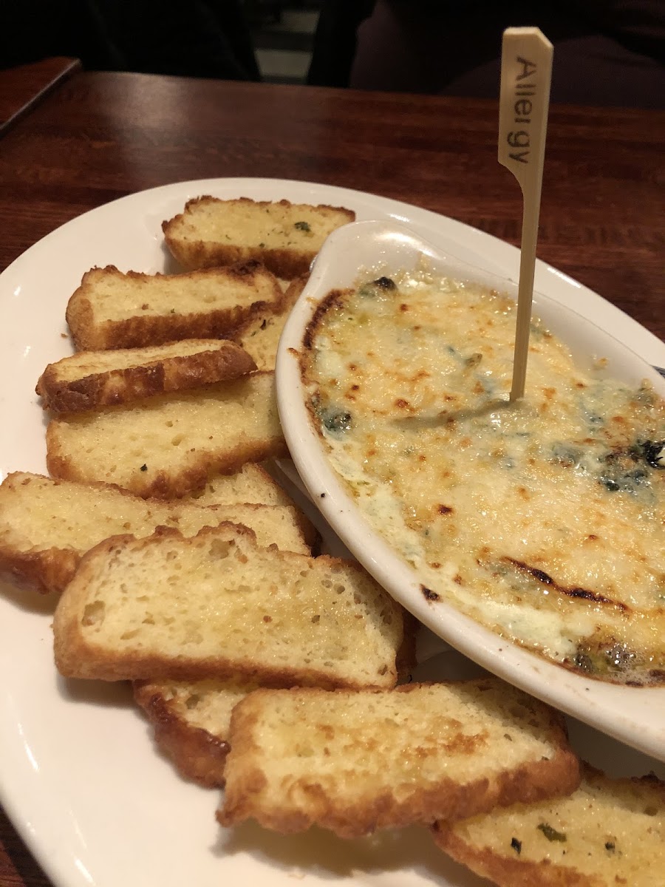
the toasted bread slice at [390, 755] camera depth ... 7.5 inches
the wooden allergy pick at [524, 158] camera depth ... 8.3 inches
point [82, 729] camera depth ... 7.7 inches
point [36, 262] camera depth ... 11.8 inches
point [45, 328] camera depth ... 11.1 inches
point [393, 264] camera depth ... 11.4 inches
